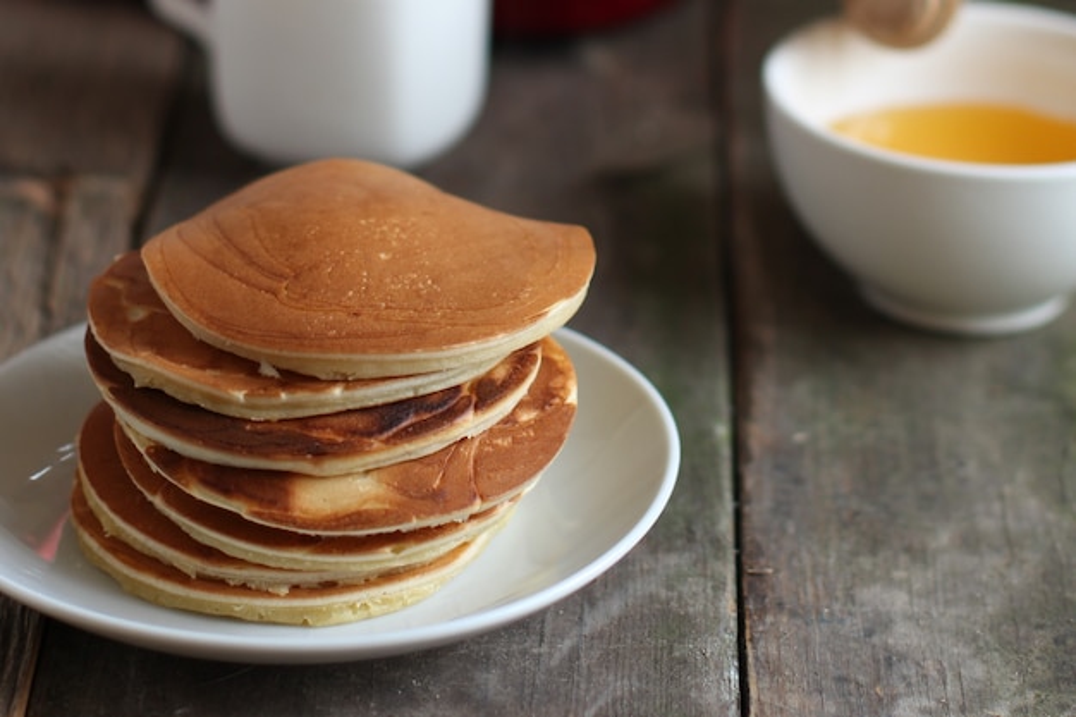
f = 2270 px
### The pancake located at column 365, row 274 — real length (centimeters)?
About 10.8 cm

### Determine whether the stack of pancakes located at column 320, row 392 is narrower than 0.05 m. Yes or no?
No

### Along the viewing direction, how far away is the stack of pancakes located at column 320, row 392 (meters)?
About 0.526 m

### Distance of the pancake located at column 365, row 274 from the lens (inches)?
About 21.6 in

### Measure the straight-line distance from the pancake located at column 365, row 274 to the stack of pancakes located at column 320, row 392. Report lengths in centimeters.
About 3.8 cm

